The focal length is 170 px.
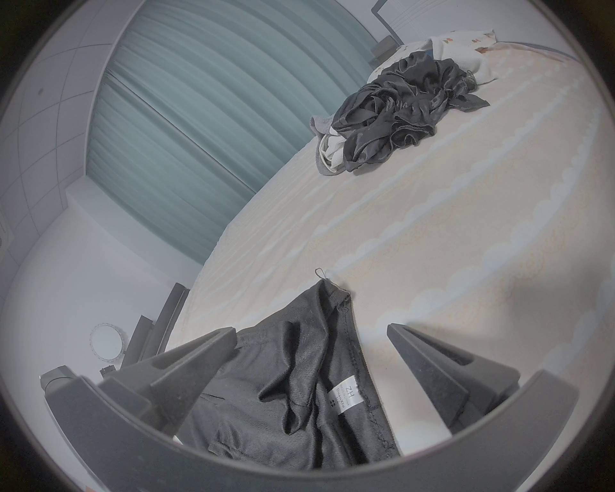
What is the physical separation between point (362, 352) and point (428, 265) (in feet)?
0.263

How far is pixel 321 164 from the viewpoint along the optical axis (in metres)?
0.338

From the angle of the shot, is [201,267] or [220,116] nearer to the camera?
[220,116]

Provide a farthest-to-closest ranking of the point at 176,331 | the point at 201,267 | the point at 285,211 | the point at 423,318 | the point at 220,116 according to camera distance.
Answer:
the point at 201,267, the point at 220,116, the point at 176,331, the point at 285,211, the point at 423,318

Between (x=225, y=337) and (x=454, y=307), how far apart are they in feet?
0.447

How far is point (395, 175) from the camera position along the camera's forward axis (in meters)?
0.190

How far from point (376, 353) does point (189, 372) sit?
11.1 centimetres

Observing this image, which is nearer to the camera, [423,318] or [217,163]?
[423,318]

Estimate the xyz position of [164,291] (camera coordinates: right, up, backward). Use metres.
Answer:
(-1.952, -0.614, -1.794)

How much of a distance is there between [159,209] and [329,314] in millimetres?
2488

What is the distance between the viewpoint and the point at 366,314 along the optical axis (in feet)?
0.400

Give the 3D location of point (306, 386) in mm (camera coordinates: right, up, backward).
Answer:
(0, -106, -103)

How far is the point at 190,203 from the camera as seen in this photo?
1.645 meters

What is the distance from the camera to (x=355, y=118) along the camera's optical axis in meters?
0.224

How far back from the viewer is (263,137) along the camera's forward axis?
4.090 feet

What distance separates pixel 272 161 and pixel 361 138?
4.486 ft

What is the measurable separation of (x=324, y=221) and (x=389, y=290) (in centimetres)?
15.2

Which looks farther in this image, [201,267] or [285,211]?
[201,267]

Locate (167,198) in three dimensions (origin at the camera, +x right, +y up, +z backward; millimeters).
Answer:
(-1662, 568, -1569)

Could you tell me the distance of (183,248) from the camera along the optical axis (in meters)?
2.110

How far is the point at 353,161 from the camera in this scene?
229 mm

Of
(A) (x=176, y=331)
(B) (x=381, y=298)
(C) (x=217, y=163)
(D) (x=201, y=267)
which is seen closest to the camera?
(B) (x=381, y=298)

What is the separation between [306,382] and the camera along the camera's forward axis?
10.6 centimetres
